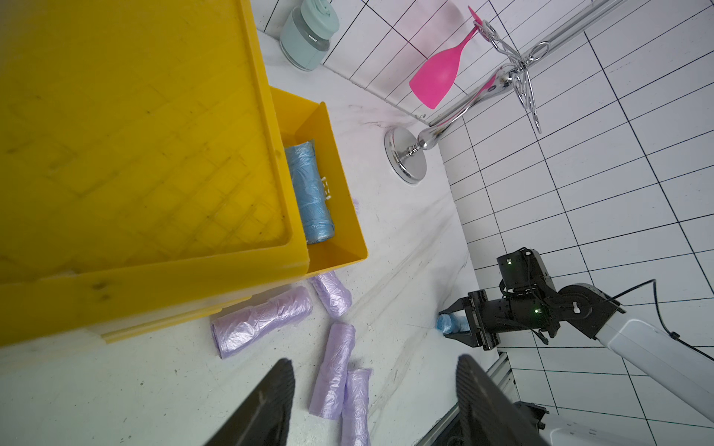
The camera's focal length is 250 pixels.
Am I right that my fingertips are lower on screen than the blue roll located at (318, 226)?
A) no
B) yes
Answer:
B) yes
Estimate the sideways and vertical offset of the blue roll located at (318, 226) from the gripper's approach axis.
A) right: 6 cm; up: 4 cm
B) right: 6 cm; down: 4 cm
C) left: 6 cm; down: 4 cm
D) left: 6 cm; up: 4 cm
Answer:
C) left: 6 cm; down: 4 cm
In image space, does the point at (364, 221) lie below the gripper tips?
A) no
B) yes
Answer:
A) no
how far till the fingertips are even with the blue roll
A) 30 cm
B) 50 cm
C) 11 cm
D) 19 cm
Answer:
D) 19 cm
